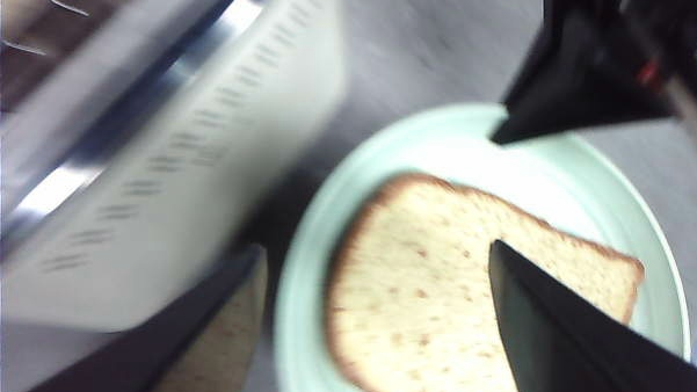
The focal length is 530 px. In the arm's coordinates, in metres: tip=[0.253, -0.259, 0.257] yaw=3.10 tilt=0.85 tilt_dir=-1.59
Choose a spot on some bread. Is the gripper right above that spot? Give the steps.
Bread: at (429, 314)
Going straight down, the gripper lands at: (390, 329)
Offset right in the image ≈ 0.018 m
Offset up in the image ≈ 0.006 m
Image right, in the arm's axes = (cos(yaw), sin(yaw)) = (cos(3.10), sin(3.10)) = (-0.999, 0.042)
Image up, in the arm's axes = (-sin(yaw), cos(yaw)) = (-0.042, -0.999)
Move = offset right · image right + offset up · image up = 0.018 · (-0.999, 0.042) + 0.006 · (-0.042, -0.999) = (-0.018, -0.005) m
Target = tip + move = (0.253, -0.259) + (-0.018, -0.005) = (0.235, -0.264) m
Distance to move = √((-0.018)² + (-0.005)²) = 0.019 m
Lined up (within 0.02 m)? 0.019 < 0.02, so yes
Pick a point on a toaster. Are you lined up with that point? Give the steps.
Toaster: at (174, 117)
Going straight down, the gripper lands at: (390, 329)
Offset right in the image ≈ -0.086 m
Offset up in the image ≈ 0.073 m
Image right, in the arm's axes = (cos(yaw), sin(yaw)) = (cos(3.10), sin(3.10)) = (-0.999, 0.042)
Image up, in the arm's axes = (-sin(yaw), cos(yaw)) = (-0.042, -0.999)
Move = offset right · image right + offset up · image up = -0.086 · (-0.999, 0.042) + 0.073 · (-0.042, -0.999) = (0.083, -0.077) m
Target = tip + move = (0.253, -0.259) + (0.083, -0.077) = (0.336, -0.336) m
Distance to move = √(0.083² + (-0.077)²) = 0.113 m
Lined up (within 0.02 m)? 0.113 ≥ 0.02, so no
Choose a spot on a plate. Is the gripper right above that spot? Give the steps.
Plate: at (603, 187)
Going straight down, the gripper lands at: (390, 329)
Offset right in the image ≈ 0.112 m
Offset up in the image ≈ 0.071 m
Image right, in the arm's axes = (cos(yaw), sin(yaw)) = (cos(3.10), sin(3.10)) = (-0.999, 0.042)
Image up, in the arm's axes = (-sin(yaw), cos(yaw)) = (-0.042, -0.999)
Move = offset right · image right + offset up · image up = 0.112 · (-0.999, 0.042) + 0.071 · (-0.042, -0.999) = (-0.115, -0.066) m
Target = tip + move = (0.253, -0.259) + (-0.115, -0.066) = (0.138, -0.325) m
Distance to move = √((-0.115)² + (-0.066)²) = 0.133 m
Lined up (within 0.02 m)? 0.133 ≥ 0.02, so no
